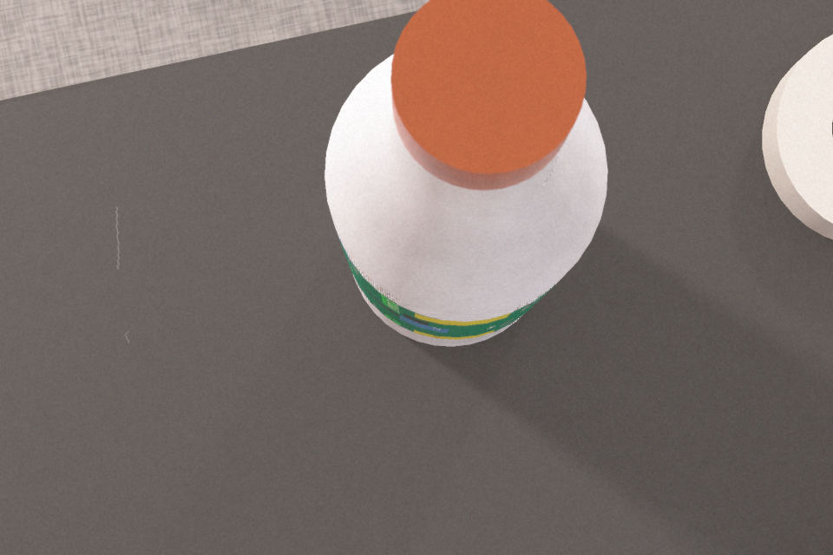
At what distance from the camera does point 205,323 appear? I need it in meters. -> About 0.468 metres.
Which one is farther, camera-wise: point 669,482 or the bottle at 468,169? -> Probably point 669,482.
What's the camera depth reading for point 426,32? I need it in meters. -> Approximately 0.241 metres.
From where the camera stands, is point 546,308 or point 397,138 closer? -> Point 397,138, by the look of it.
How far is point 514,470 from me, looking through this camera? I need it in meters. -> It's 0.464 metres away.
is the camera less than 0.7 metres away from point 421,296 -> yes
From point 426,32, how far is the bottle at 468,169? I need it in meters. -> Around 0.022 metres, point to point.
What is the Euclidean distance between point 546,308 and point 421,296? I need it in meters. -> roughly 0.148 metres
